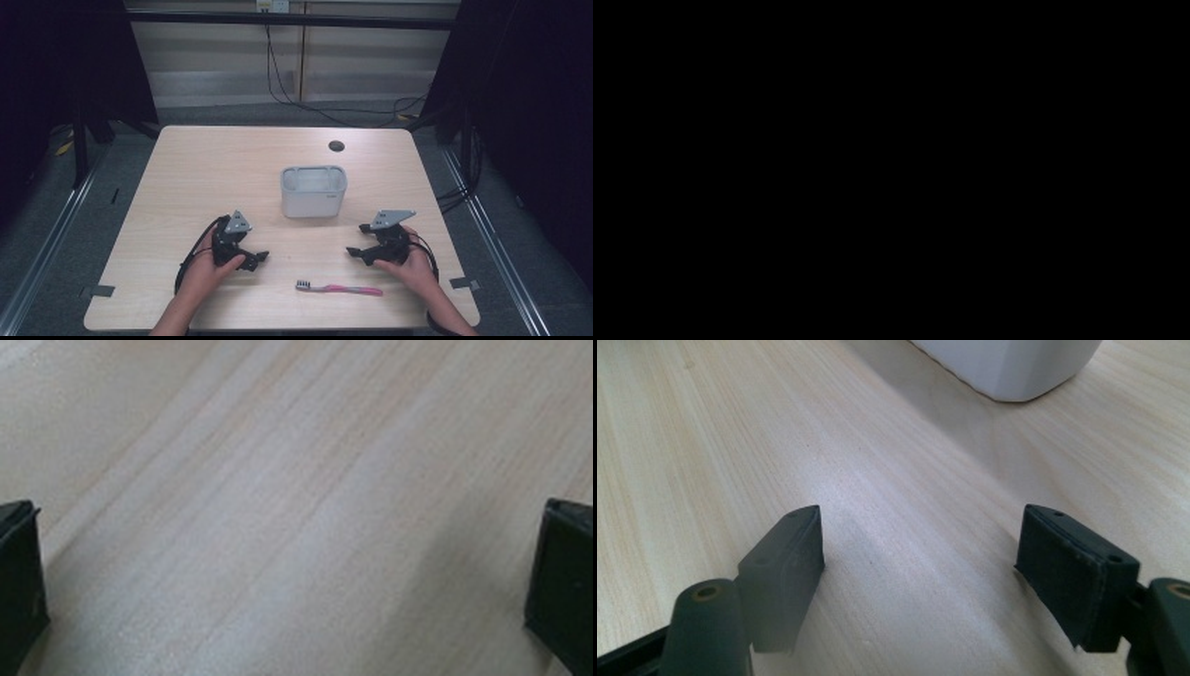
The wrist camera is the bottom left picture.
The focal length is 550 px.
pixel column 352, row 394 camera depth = 13.1 centimetres
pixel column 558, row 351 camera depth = 14.0 centimetres
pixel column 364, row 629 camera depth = 12.0 centimetres
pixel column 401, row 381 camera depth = 13.2 centimetres
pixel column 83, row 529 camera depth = 12.3 centimetres
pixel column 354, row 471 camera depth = 12.7 centimetres
